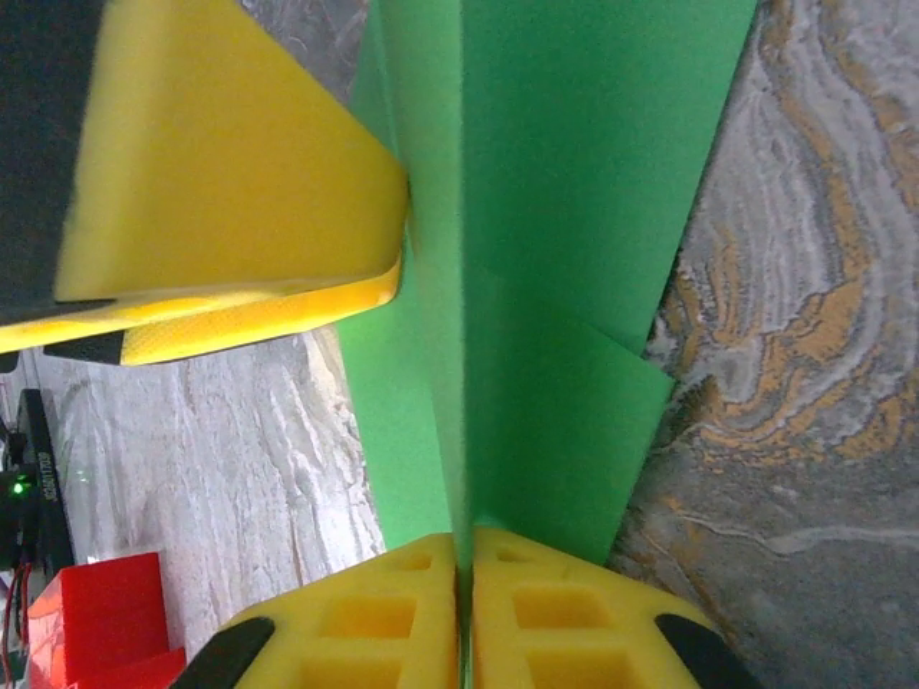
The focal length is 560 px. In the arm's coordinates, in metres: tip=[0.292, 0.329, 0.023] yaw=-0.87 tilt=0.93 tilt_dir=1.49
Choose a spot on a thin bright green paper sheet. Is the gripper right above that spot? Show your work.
Thin bright green paper sheet: pixel (550, 128)
Where the gripper would land: (499, 549)
Gap right in the picture ≈ 0.023 m
Gap up in the picture ≈ 0.067 m
Picture right, in the arm's axes = (cos(yaw), sin(yaw)) = (cos(-0.87), sin(-0.87)) = (0.645, -0.764)
Picture up, in the arm's axes = (-sin(yaw), cos(yaw)) = (0.764, 0.645)
Move = gap right × picture right + gap up × picture up = 0.023 × (0.645, -0.764) + 0.067 × (0.764, 0.645) = (0.066, 0.026) m
New position = tip + move = (0.292, 0.329) + (0.066, 0.026) = (0.358, 0.355) m
Length of the move = √(0.066² + 0.026²) = 0.071 m
Lined up (within 0.02 m)? 0.071 ≥ 0.02, so no
